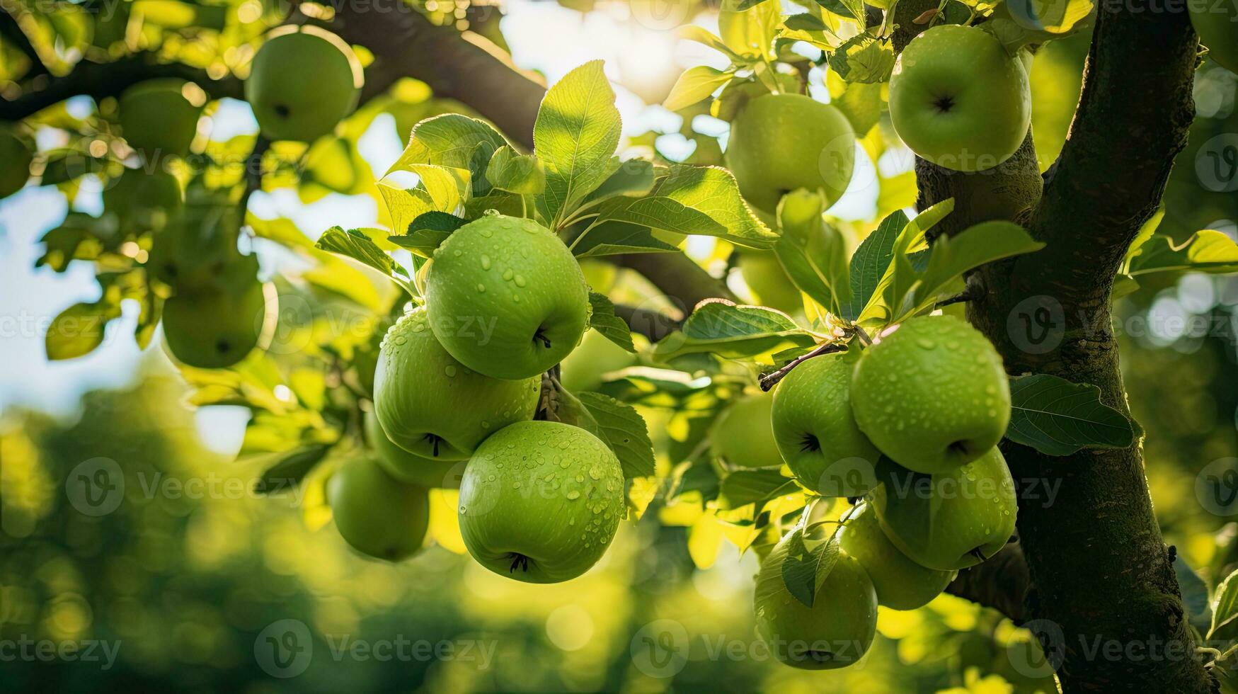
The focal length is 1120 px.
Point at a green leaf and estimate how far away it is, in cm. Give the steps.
Location: (694, 207)
Opposite edges: (604, 202), (776, 234)
Span in the image = sqrt((776 - 604)^2 + (234 - 202)^2) = 175 px
Real span ≈ 8.4 cm
Depth = focal length * real span / span in the image = 1120 * 8.4 / 175 = 53.8 cm
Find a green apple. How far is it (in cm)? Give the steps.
Location: (507, 297)
Opposite edges: (444, 241), (568, 353)
Span in the image = sqrt((568 - 444)^2 + (353 - 241)^2) = 167 px
Real span ≈ 7.3 cm
Depth = focal length * real span / span in the image = 1120 * 7.3 / 167 = 49.0 cm
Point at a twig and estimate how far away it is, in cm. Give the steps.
Location: (796, 362)
Opposite edges: (759, 384), (844, 342)
Span in the image = sqrt((844 - 759)^2 + (384 - 342)^2) = 95 px
Real span ≈ 4.7 cm
Depth = focal length * real span / span in the image = 1120 * 4.7 / 95 = 55.4 cm
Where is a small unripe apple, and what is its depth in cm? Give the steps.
Location: (441, 394)
Opposite edges: (378, 365), (531, 418)
Span in the image = sqrt((531 - 378)^2 + (418 - 365)^2) = 162 px
Real span ≈ 7.6 cm
Depth = focal length * real span / span in the image = 1120 * 7.6 / 162 = 52.5 cm
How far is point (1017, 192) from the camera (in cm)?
61.9
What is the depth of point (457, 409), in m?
0.52
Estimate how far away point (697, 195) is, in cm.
54.1
